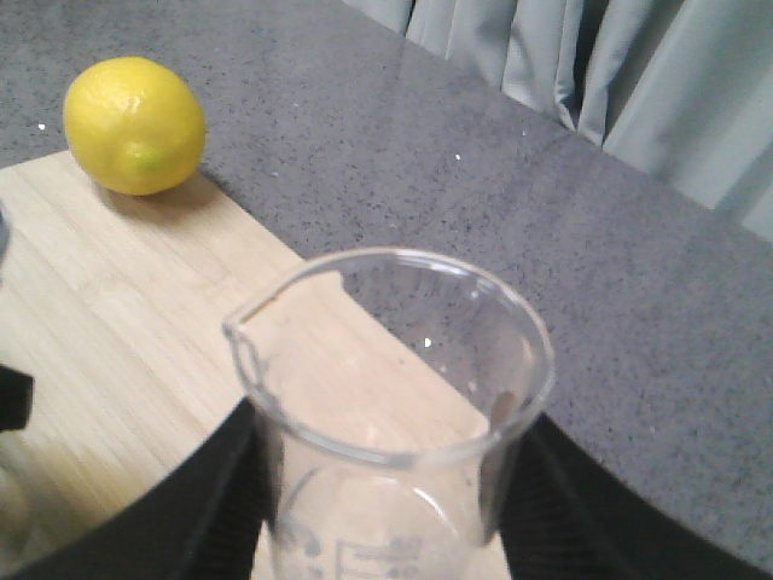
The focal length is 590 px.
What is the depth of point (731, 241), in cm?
45.5
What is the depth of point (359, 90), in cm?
49.5
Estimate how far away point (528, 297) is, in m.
0.357
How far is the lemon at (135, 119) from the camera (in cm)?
28.2
